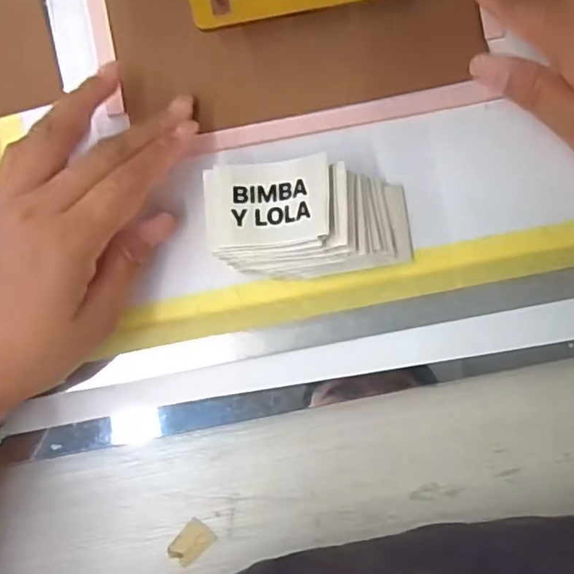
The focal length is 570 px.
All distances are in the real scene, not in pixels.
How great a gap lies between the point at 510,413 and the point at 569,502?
0.189ft

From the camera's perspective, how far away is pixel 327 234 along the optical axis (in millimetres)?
265

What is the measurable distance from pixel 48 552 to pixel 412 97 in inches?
12.60

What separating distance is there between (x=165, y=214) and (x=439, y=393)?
0.173 m

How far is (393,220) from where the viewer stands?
0.288m

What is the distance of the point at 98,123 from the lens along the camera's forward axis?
31.9cm

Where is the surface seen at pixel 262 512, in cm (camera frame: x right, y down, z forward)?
(-1.2, 12.7, 31.7)

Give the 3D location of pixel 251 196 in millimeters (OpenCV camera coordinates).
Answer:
(-15, -43, 281)

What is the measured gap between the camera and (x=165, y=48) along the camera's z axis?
1.038 ft

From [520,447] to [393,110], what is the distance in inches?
7.67

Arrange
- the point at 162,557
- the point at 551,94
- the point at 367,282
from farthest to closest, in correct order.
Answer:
the point at 162,557, the point at 367,282, the point at 551,94

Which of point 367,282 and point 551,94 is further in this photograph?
point 367,282

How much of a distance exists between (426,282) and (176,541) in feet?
0.653

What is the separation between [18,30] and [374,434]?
0.301m

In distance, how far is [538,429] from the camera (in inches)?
11.63

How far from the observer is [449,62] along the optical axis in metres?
0.298

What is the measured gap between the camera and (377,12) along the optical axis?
0.303 metres

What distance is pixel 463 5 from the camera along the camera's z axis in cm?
29.7

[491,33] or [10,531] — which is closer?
[491,33]

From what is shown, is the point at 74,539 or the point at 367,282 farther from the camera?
the point at 74,539

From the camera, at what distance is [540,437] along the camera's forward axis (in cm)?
29.5

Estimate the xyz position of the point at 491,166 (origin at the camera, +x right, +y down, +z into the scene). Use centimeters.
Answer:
(10.9, -6.3, 29.2)

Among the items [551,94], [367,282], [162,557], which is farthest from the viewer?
[162,557]
